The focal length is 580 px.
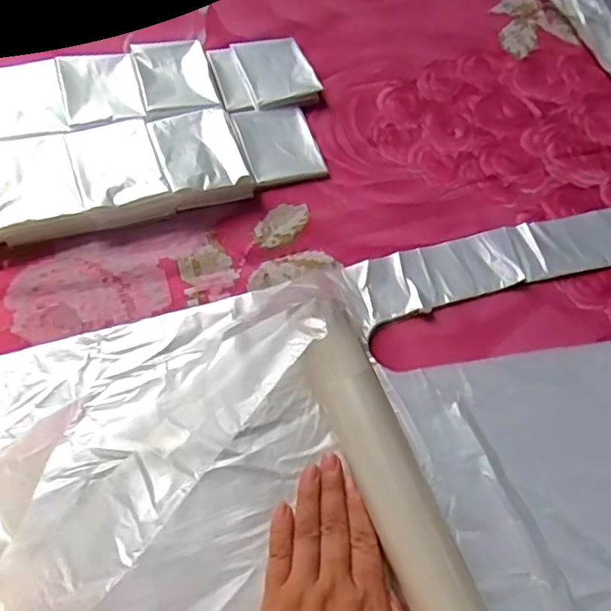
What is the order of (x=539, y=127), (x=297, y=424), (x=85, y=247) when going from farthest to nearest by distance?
(x=539, y=127) → (x=85, y=247) → (x=297, y=424)

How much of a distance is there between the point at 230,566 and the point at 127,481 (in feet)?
0.26

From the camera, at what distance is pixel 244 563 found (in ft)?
1.11

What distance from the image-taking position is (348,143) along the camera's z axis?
50.8 cm

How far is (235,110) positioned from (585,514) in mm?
409

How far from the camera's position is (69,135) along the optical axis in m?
0.46

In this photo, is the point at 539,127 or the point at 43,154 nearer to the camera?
the point at 43,154

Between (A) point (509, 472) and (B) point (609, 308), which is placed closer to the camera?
(A) point (509, 472)

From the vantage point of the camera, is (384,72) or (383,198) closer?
(383,198)

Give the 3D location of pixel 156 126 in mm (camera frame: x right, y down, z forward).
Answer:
(-120, -143, 465)

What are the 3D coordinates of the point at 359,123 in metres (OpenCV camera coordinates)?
(0.048, -0.163, 0.518)

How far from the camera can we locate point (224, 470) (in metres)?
0.36

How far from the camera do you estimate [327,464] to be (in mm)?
360

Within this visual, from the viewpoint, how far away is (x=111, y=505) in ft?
1.06

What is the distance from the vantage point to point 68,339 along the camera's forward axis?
395 millimetres

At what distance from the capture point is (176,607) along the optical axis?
32.5 cm

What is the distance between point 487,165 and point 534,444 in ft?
0.80

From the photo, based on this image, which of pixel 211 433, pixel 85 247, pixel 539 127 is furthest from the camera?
pixel 539 127

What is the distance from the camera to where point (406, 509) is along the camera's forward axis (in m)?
0.33

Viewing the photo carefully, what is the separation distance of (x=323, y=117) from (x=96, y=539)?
1.253 feet

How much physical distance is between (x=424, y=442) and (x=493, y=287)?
13.6 centimetres

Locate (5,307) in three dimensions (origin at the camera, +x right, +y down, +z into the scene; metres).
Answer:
(-0.212, 0.001, 0.410)

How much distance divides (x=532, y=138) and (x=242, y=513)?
402 mm
